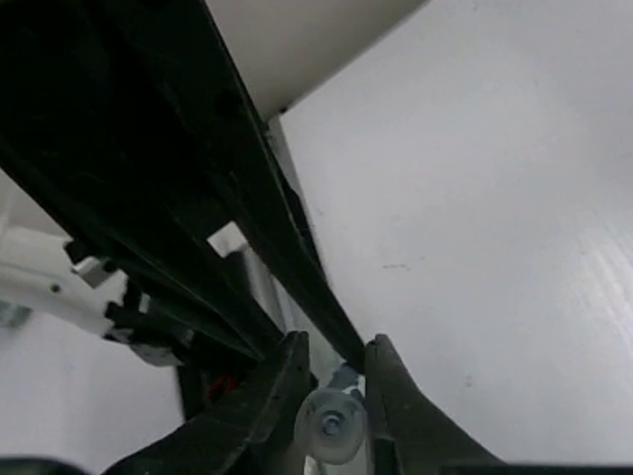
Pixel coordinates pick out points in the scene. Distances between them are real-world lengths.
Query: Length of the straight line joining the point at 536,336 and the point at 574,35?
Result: Somewhere around 10.8 inches.
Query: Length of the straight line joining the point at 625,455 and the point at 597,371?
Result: Somewhere around 2.3 inches.
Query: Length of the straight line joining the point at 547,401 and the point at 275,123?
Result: Somewhere around 17.8 inches.
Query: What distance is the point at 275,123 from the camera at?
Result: I'd say 29.7 inches.
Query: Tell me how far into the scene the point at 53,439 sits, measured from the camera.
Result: About 28.9 inches.
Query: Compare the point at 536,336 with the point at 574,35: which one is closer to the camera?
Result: The point at 536,336 is closer.
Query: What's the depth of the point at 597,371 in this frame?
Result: It's about 16.7 inches away.
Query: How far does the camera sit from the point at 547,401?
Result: About 17.1 inches.
